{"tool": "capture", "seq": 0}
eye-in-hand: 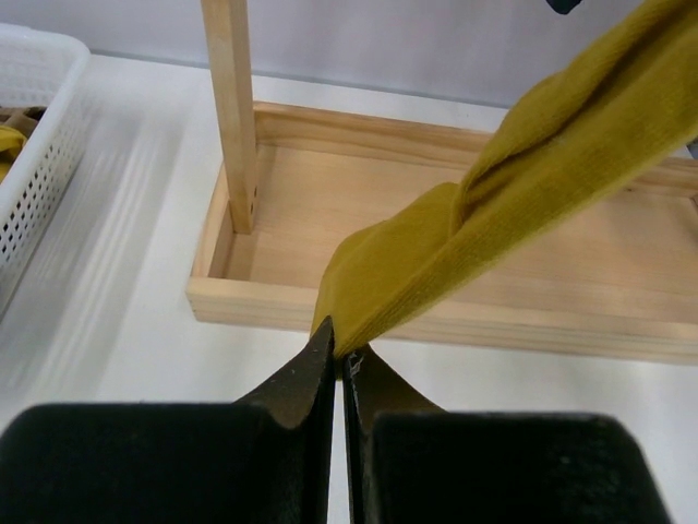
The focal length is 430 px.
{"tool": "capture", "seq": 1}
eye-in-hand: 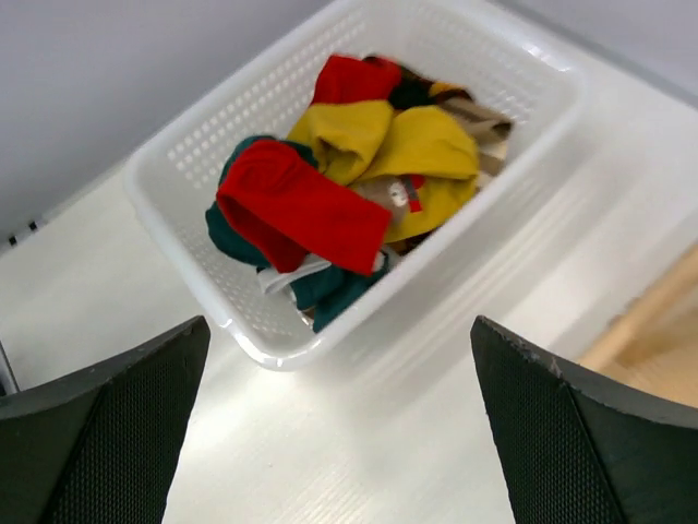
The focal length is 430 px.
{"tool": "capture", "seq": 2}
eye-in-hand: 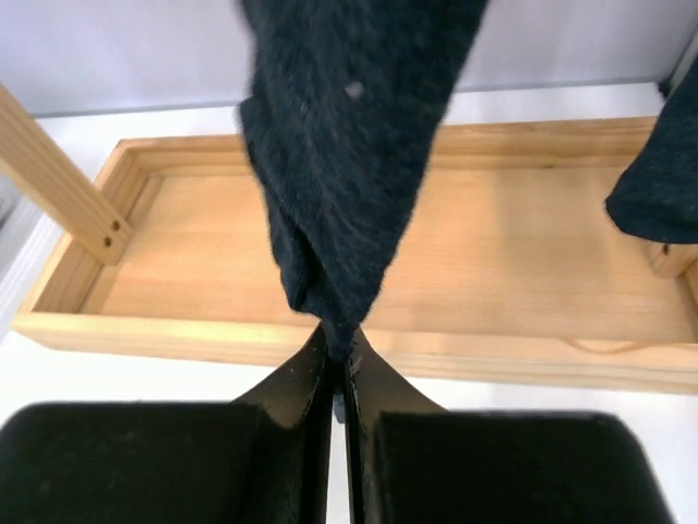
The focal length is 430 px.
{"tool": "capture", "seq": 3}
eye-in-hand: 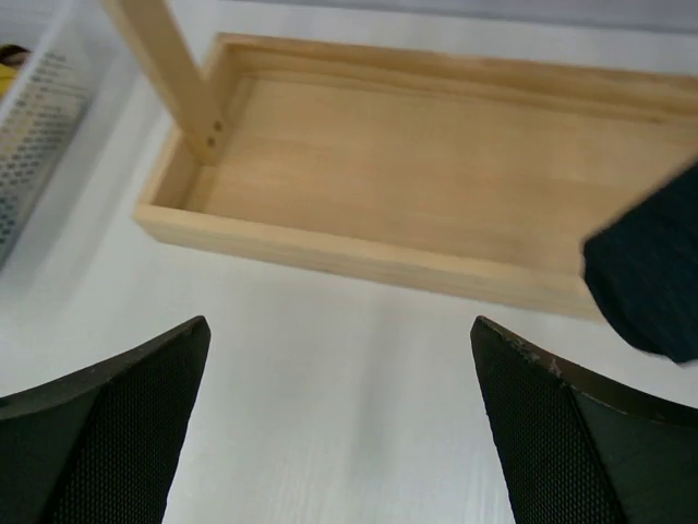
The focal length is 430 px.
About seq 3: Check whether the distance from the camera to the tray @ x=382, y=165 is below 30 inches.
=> Yes
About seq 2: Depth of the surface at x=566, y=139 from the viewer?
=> From the lens, the surface at x=566, y=139 is about 15.6 inches away.
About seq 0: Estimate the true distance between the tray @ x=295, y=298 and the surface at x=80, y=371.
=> The vector from the tray @ x=295, y=298 to the surface at x=80, y=371 has a length of 7.0 inches.
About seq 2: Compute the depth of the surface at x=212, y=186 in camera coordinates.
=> The range from the camera to the surface at x=212, y=186 is 19.2 inches.
